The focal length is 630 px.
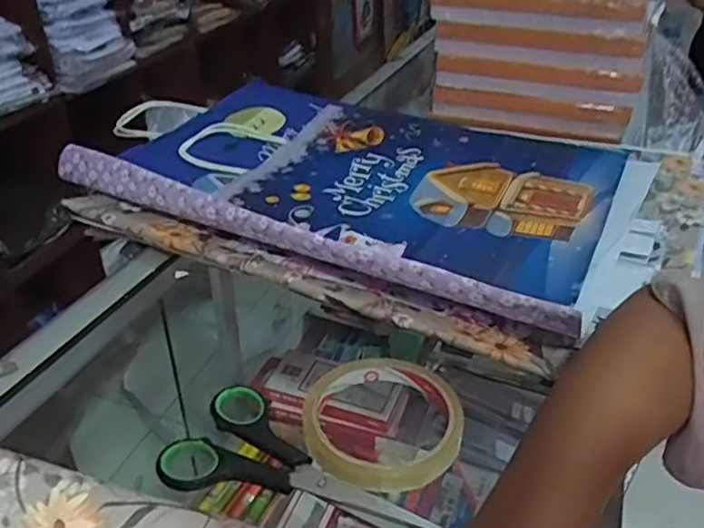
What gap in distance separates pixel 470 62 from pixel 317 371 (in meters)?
0.392

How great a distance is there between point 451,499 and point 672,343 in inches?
10.90

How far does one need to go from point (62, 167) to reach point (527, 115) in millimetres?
471

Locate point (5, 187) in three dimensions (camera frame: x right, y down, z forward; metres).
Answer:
(-0.636, -0.141, 1.164)

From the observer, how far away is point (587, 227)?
0.514 m

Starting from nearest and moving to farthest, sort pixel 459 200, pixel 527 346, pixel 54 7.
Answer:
pixel 527 346
pixel 459 200
pixel 54 7

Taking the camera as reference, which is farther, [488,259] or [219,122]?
[219,122]

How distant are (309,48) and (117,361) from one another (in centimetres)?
115.3

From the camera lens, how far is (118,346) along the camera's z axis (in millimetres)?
1718

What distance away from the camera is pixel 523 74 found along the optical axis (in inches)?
26.96

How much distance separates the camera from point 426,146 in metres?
0.624

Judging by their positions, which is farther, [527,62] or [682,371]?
[527,62]

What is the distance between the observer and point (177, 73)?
156.4 cm

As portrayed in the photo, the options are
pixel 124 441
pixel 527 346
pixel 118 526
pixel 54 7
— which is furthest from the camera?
pixel 124 441

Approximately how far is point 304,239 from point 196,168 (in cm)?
22.6

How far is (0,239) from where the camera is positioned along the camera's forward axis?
1.177 m

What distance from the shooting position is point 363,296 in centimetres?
44.8

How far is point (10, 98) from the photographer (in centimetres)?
113.2

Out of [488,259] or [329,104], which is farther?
[329,104]

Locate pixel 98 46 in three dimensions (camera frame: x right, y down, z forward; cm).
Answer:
(-51.0, -43.7, 127.3)

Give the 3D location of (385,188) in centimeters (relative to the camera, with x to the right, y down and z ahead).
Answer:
(3.0, -6.9, 58.0)

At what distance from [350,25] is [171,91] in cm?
87.7

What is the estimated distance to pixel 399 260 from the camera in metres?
0.414
